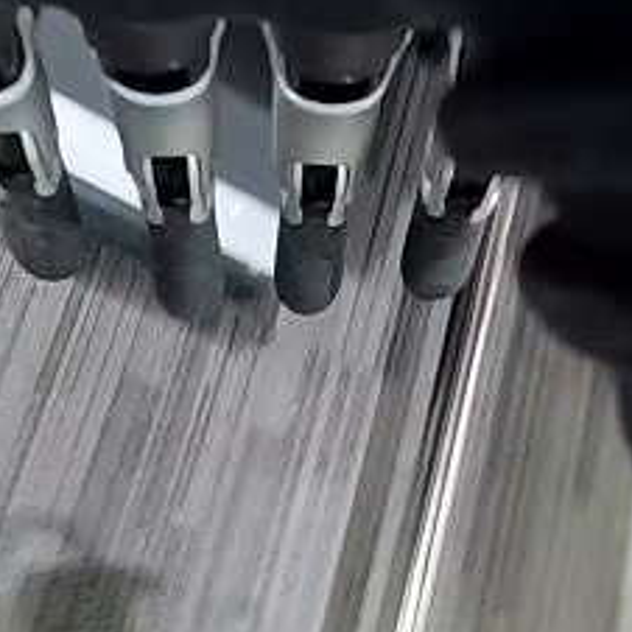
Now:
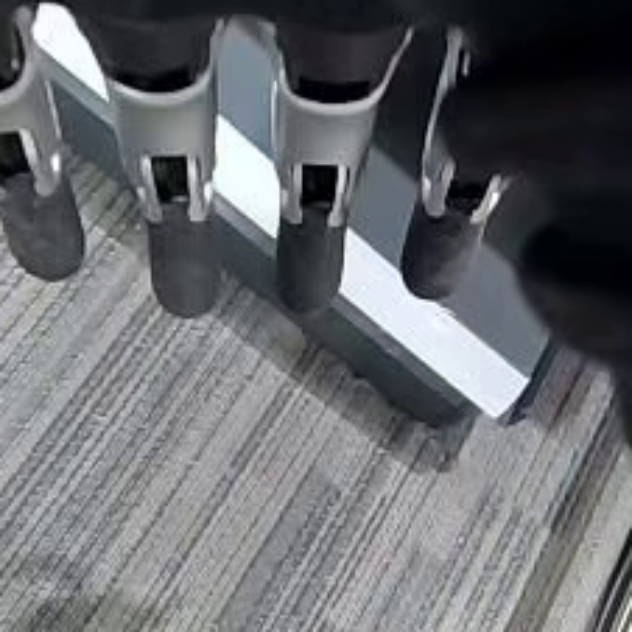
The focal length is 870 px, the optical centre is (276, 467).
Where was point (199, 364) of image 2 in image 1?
out of view
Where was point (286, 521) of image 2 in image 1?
[107, 434]
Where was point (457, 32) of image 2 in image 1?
on the gripper
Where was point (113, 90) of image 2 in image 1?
on the gripper
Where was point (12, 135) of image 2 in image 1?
on the gripper
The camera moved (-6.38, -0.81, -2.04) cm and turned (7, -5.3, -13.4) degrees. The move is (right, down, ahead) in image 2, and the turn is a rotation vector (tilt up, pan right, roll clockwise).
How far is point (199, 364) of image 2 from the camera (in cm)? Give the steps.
In image 1: out of view, so can't triangulate
Depth ≈ 58.3 cm
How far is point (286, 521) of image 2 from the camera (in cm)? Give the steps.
In image 1: (107, 434)
Lens distortion: small
Without the rotation = (107, 434) rotated by (-7, 5.3, 13.4) degrees = (188, 511)
Parallax in x = 188 - 286 = -98 px
Pixels from centre = 188 - 276 = -88 px
Depth = (focal length * move right - pixels from centre * move ahead) / parallax = (870 * (-6.38) - (-88) * (-2.04)) / (-98) = (-5550.6 - 179.52) / (-98) = -5730.12 / (-98) = 58.5 cm
